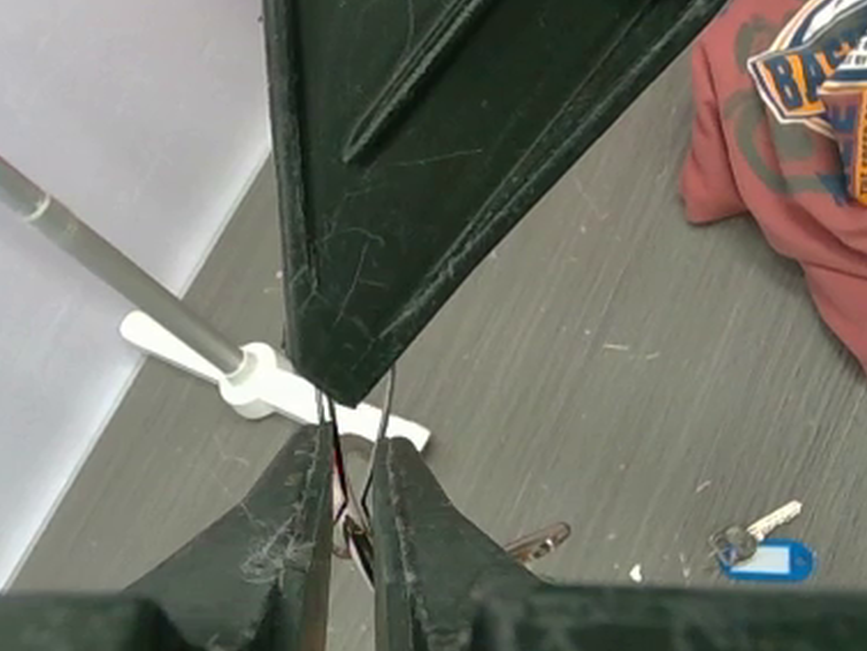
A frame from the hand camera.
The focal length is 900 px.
Input: teleop check: sideways distance from claw to the blue tag, in inches? Digits only. Count right as positive.
Output: 9.0
Input: Would the gripper still be short of the blue tag after advancing 4in in the direction it points?
Output: Yes.
